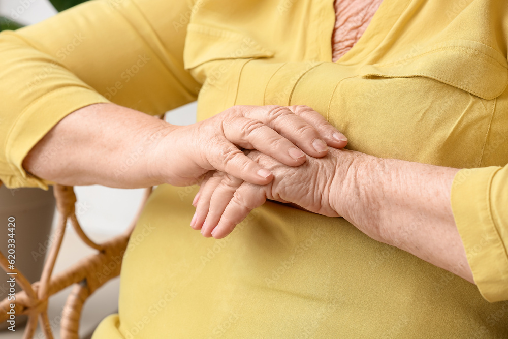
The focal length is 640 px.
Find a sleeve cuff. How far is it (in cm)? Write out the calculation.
Pixel: (39, 128)
Edge pixels: (2, 180), (76, 86)
Size in pixels = sqrt((76 - 2)^2 + (180 - 86)^2) = 120 px
True size: about 11.5 cm
Distance = focal length * true size / size in pixels = 640 * 11.5 / 120 = 61.3 cm
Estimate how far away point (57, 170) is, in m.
0.63
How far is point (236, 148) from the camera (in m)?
0.53
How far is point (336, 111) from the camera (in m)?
0.54
